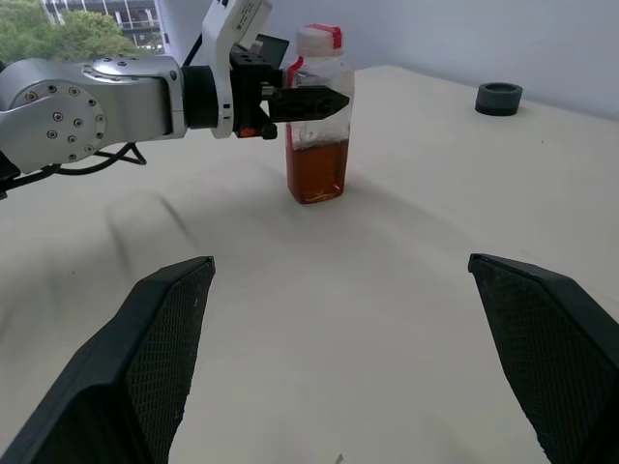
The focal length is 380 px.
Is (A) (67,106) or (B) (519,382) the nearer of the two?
(B) (519,382)

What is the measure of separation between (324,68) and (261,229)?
0.499 feet

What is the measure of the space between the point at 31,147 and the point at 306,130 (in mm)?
210

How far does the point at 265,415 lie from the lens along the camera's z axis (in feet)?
0.679

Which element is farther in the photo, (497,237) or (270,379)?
(497,237)

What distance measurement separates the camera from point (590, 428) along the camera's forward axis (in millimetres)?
61

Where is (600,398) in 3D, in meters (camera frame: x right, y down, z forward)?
(0.048, 0.027, 0.061)

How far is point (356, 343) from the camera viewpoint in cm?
24.5

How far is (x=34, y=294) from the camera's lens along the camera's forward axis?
30.0 cm

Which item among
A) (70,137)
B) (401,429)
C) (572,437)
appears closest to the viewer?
(572,437)

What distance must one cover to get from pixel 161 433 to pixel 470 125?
0.606 m

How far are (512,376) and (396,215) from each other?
11.54 inches

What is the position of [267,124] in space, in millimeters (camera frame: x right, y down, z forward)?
(-32, -94, 336)

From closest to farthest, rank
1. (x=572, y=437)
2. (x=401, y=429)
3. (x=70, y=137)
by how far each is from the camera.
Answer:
1. (x=572, y=437)
2. (x=401, y=429)
3. (x=70, y=137)

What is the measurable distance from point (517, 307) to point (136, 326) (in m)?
0.076

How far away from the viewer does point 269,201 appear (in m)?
0.402

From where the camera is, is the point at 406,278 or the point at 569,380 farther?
the point at 406,278

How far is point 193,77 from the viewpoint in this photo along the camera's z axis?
11.90 inches

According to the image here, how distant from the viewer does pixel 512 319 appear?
84 mm

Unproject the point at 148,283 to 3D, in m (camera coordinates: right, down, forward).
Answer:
(-0.031, 0.011, 0.077)

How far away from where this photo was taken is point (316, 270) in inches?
12.09

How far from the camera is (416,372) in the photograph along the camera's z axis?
0.741 feet

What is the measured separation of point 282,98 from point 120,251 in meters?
0.196
